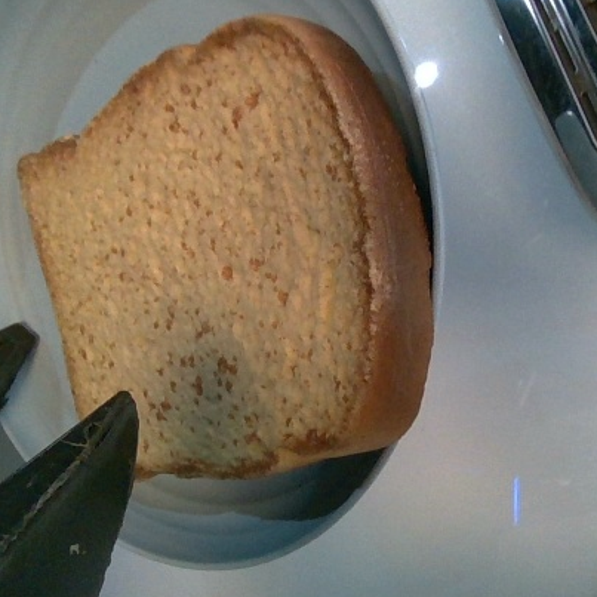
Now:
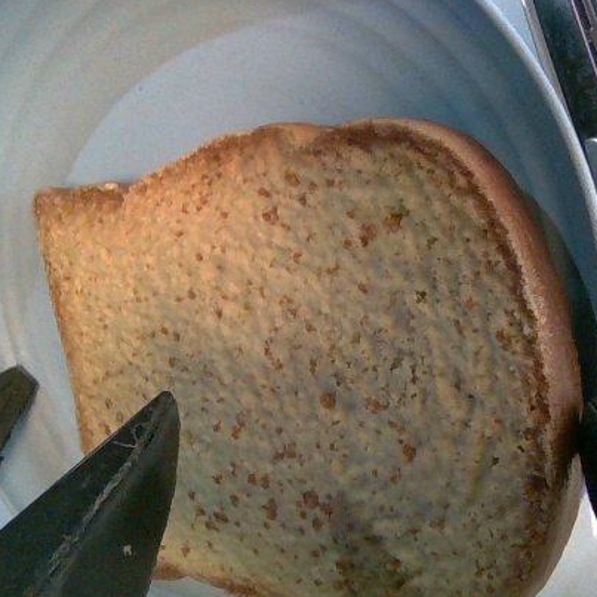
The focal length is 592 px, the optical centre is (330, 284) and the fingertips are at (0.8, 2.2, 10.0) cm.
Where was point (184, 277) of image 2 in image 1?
[123, 199]
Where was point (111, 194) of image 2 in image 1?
[68, 143]
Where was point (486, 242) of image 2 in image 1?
[312, 92]
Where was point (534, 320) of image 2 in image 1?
[349, 147]
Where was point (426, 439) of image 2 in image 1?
[292, 279]
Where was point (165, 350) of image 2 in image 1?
[116, 267]
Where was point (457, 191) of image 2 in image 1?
[289, 58]
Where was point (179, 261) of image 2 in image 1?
[119, 186]
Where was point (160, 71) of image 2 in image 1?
[109, 43]
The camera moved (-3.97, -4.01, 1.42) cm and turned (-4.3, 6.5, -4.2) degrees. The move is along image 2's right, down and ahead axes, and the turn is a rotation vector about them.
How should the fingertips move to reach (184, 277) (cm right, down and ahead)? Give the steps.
Match in image 1: (123, 199)
Lens distortion: small
Corrected for the turn = (123, 199) rotated by (4.3, -6.5, 4.2) degrees = (49, 129)
Shift in y = 129 - 277 = -148 px
Pixels from centre = 129 - 284 = -155 px
Depth = (focal length × move down - pixels from centre × move ahead) / shift = (592 × (-4.01) - (-155) × 1.42) / (-148) = (-2373.92 - (-220.1)) / (-148) = -2153.82 / (-148) = 14.6 cm
Right of the camera = (x - centre x) × depth / focal length = (184 - 330) × 14.6 / 592 = -3.6 cm
Down from the camera = (y - centre y) × depth / focal length = (277 - 284) × 14.6 / 592 = -0.2 cm
From the fingertips = (right, down, depth) - fingertips = (-3.6, -0.2, 14.6) - (0.8, 2.2, 10.0) = (-4.4, -2.4, 4.6) cm
Would closing now pinch that exact spot? no
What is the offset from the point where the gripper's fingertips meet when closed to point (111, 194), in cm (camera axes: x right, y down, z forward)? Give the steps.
Match in image 1: (68, 143)
Lens distortion: small
Corrected for the turn = (68, 143) rotated by (4.3, -6.5, 4.2) degrees = (-10, 62)
Shift in y = 62 - 194 = -132 px
Pixels from centre = 62 - 284 = -222 px
Depth = (focal length × move down - pixels from centre × move ahead) / shift = (592 × (-4.01) - (-222) × 1.42) / (-132) = (-2373.92 - (-315.24)) / (-132) = -2058.68 / (-132) = 15.6 cm
Right of the camera = (x - centre x) × depth / focal length = (111 - 330) × 15.6 / 592 = -5.8 cm
Down from the camera = (y - centre y) × depth / focal length = (194 - 284) × 15.6 / 592 = -2.4 cm
From the fingertips = (right, down, depth) - fingertips = (-5.8, -2.4, 15.6) - (0.8, 2.2, 10.0) = (-6.6, -4.6, 5.6) cm
Would closing now pinch that exact spot? no
